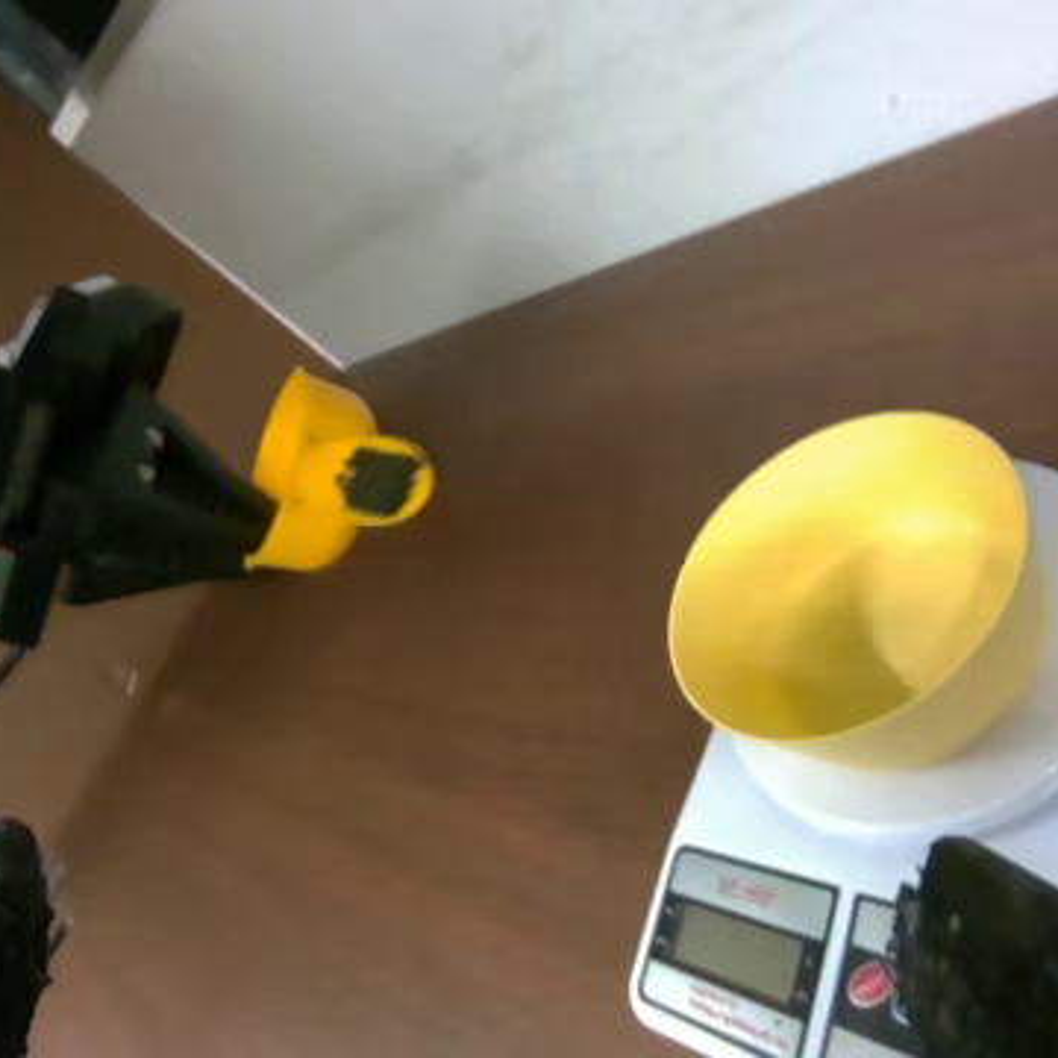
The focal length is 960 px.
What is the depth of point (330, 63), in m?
0.696
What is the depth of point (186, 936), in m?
0.615
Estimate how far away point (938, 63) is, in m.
0.495
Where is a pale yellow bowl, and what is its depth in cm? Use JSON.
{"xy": [859, 598], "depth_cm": 33.6}
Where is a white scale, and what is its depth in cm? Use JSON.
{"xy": [806, 833], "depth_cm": 31.8}
